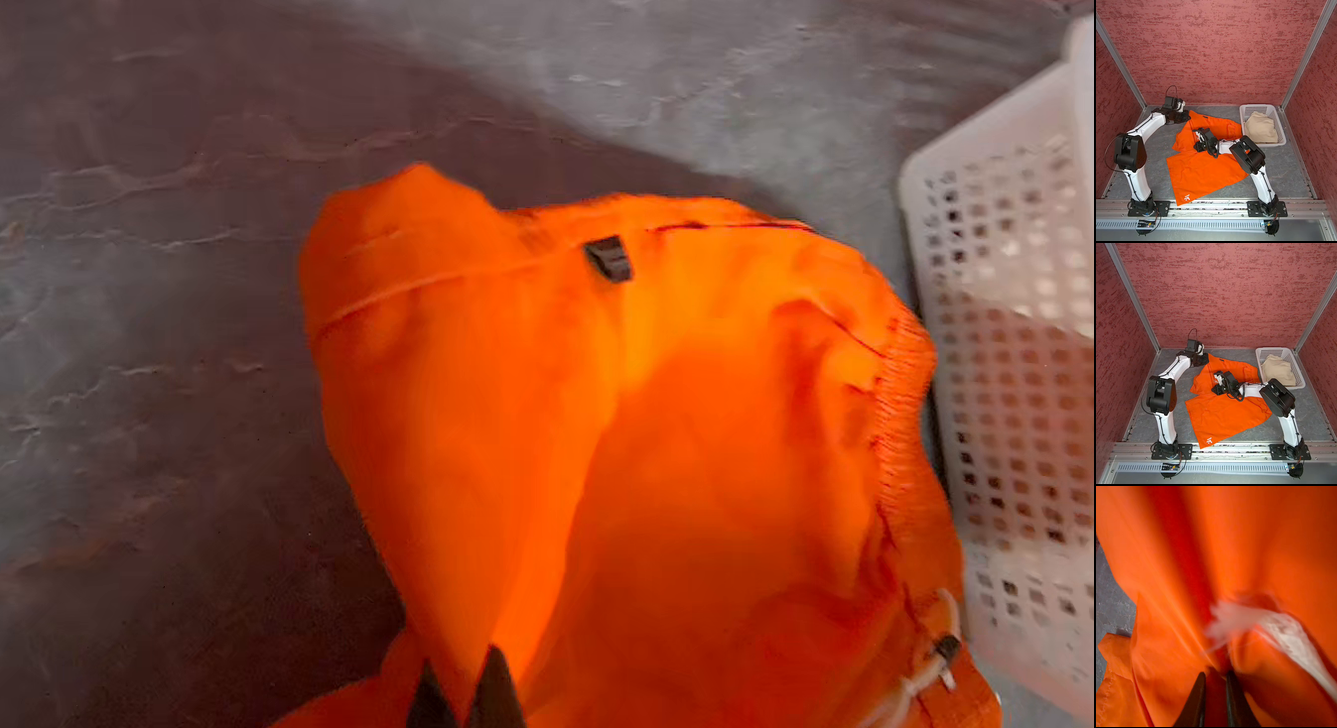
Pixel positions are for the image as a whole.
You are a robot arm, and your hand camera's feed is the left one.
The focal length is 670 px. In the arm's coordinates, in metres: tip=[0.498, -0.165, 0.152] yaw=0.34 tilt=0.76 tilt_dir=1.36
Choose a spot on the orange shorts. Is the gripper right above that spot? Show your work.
Orange shorts: at (704, 487)
Spot straight below the gripper: (260, 538)
Error right in the picture: about 0.192 m
Error up in the picture: about 0.009 m
Picture right, in the arm's axes = (cos(yaw), sin(yaw)) = (cos(0.34), sin(0.34)) = (0.943, 0.333)
Picture up, in the arm's axes = (-sin(yaw), cos(yaw)) = (-0.333, 0.943)
Move = error right * picture right + error up * picture up = 0.192 * (0.943, 0.333) + 0.009 * (-0.333, 0.943) = (0.178, 0.072) m
Goal = tip + move = (0.498, -0.165) + (0.178, 0.072) = (0.676, -0.093) m
Length of the move = sqrt(0.178^2 + 0.072^2) = 0.192 m
Lined up (within 0.02 m)? 0.192 >= 0.02, so no
